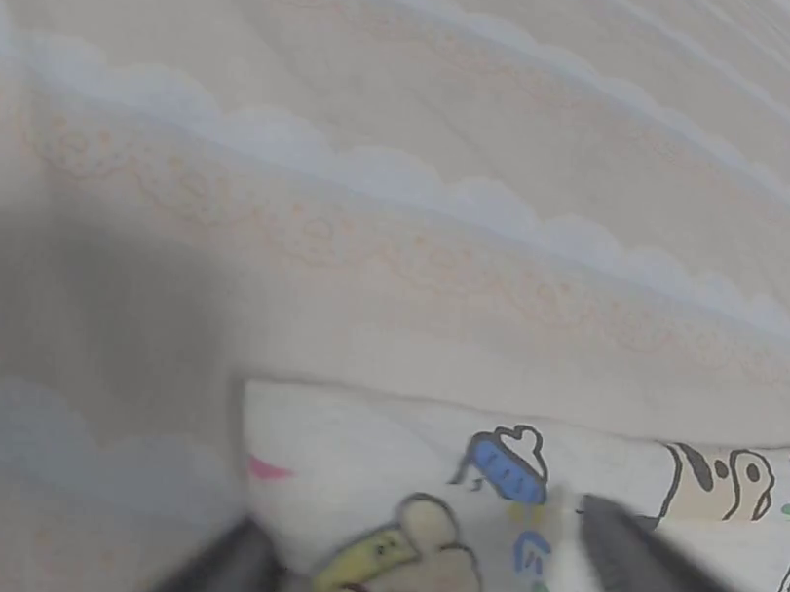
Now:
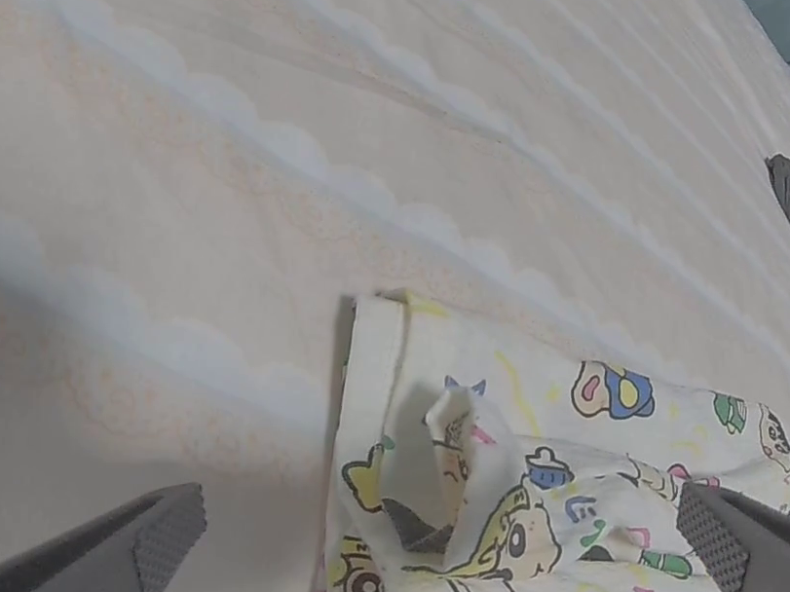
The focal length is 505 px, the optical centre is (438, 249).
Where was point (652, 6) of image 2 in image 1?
out of view
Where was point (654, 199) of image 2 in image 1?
out of view
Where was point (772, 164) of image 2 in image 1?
out of view
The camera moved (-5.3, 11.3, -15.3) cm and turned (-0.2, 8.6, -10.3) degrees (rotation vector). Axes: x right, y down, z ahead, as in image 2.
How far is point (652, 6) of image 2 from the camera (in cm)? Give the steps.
Match in image 1: out of view, so can't triangulate
Depth by eye ~ 48.9 cm
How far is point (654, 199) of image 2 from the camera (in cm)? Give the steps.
Match in image 1: out of view, so can't triangulate
Depth by eye ~ 31.3 cm
